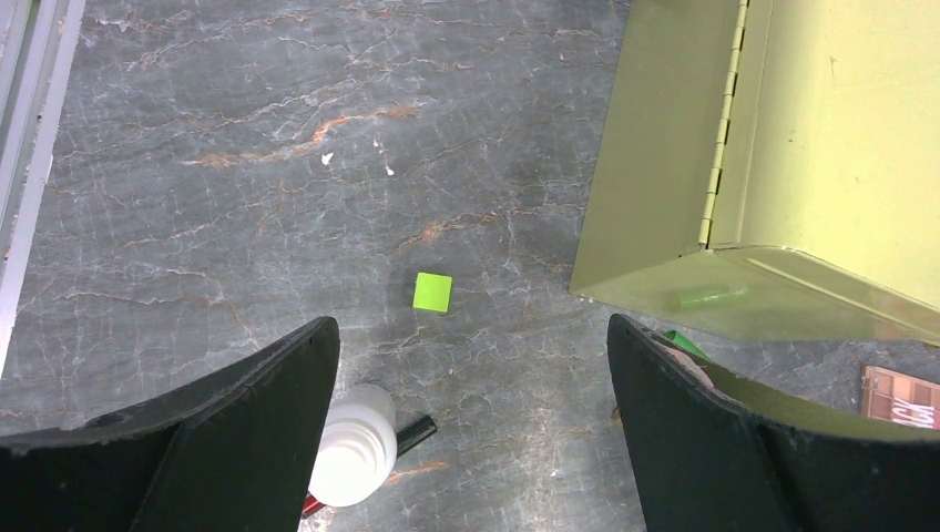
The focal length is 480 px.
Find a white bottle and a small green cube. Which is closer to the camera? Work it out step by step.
White bottle: pixel (357, 451), depth ≈ 19.5 cm
Small green cube: pixel (432, 287), depth ≈ 33.3 cm
Compare the depths: 19.5 < 33.3
Answer: white bottle
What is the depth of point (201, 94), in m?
0.352
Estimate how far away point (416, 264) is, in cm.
35.9
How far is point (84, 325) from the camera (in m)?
0.317
